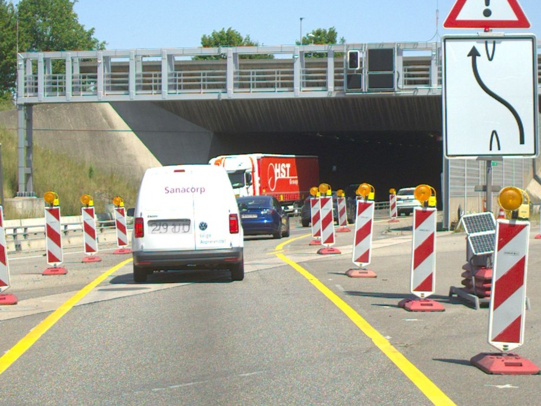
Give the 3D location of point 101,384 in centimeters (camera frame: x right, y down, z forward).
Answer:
(-132, 142, 1290)

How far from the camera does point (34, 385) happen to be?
1278 centimetres

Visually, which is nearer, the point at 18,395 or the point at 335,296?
the point at 18,395

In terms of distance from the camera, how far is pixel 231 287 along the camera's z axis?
24426 millimetres

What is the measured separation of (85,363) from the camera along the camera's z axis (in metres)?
14.4

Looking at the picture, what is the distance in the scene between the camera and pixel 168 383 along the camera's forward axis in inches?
513

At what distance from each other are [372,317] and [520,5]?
4.88 meters

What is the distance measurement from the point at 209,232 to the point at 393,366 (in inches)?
416

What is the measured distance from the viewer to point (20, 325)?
17.8m

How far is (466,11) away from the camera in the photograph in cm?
2157

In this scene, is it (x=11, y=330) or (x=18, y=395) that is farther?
(x=11, y=330)

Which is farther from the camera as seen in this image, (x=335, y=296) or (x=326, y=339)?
(x=335, y=296)

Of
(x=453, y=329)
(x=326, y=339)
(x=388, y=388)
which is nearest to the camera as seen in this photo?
(x=388, y=388)

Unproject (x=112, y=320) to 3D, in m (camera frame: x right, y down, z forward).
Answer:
(-1.81, 1.34, 18.81)

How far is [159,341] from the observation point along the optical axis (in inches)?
644

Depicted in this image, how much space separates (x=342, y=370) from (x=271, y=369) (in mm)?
605

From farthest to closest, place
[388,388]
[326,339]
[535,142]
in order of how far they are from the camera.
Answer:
[535,142] → [326,339] → [388,388]

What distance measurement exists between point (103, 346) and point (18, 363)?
158 cm

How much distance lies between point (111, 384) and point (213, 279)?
13.4 m

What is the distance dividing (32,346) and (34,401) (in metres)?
3.79

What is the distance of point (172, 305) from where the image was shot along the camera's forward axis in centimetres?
2101

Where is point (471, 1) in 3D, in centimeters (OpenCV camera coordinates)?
(263, -262, 2161)

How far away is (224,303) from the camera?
21.4m
